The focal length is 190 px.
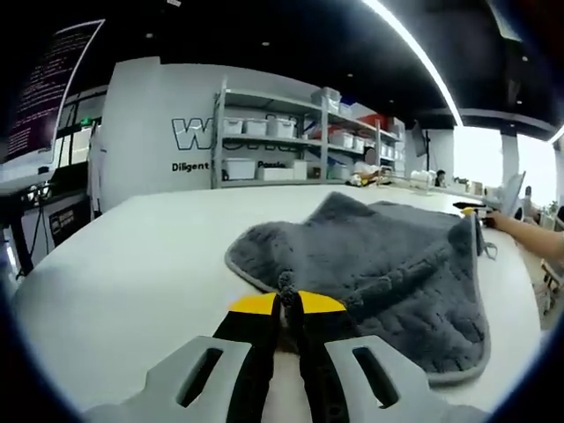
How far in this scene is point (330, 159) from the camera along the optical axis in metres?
3.431

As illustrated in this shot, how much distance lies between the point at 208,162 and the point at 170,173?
22.39 inches

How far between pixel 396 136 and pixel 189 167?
492.4 centimetres

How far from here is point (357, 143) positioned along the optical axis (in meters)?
3.005

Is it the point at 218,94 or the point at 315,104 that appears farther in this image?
the point at 315,104

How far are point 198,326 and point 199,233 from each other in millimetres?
216

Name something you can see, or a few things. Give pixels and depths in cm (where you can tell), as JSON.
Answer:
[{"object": "grey towel", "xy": [387, 264]}, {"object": "white tabletop", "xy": [132, 264], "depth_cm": 17.1}]

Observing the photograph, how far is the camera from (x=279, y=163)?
3.000 meters

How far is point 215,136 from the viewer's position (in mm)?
2269

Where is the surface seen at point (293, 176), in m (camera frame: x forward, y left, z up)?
(2.691, -0.116, 0.498)

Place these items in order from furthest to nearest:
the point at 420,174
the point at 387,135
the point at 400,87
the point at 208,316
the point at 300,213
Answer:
the point at 387,135 > the point at 400,87 > the point at 420,174 > the point at 300,213 > the point at 208,316

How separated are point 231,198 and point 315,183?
7.193 feet

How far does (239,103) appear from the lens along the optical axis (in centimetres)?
227.2

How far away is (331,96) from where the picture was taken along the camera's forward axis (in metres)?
2.566

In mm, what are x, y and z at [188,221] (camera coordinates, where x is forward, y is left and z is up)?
(367, 213, -23)

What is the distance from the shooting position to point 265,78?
2.561m

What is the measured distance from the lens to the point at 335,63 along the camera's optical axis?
223.9 centimetres

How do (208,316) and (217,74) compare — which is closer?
(208,316)
